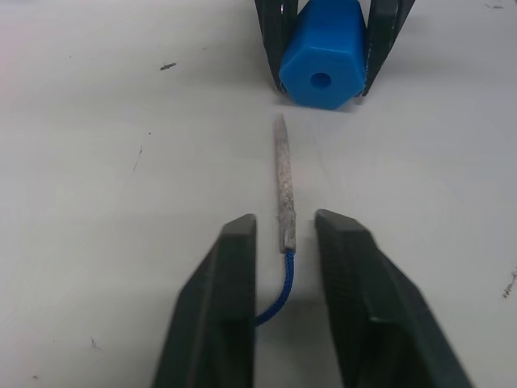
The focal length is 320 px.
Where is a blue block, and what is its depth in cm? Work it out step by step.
Pixel: (321, 70)
Edges: (284, 54), (363, 54)
Span in the image = 363 - 284 = 79 px
Physical span ~ 2.8 cm
Depth = focal length * physical span / span in the image = 320 * 2.8 / 79 = 11.3 cm
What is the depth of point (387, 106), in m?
0.129
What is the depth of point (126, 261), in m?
0.107
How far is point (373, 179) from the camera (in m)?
0.115
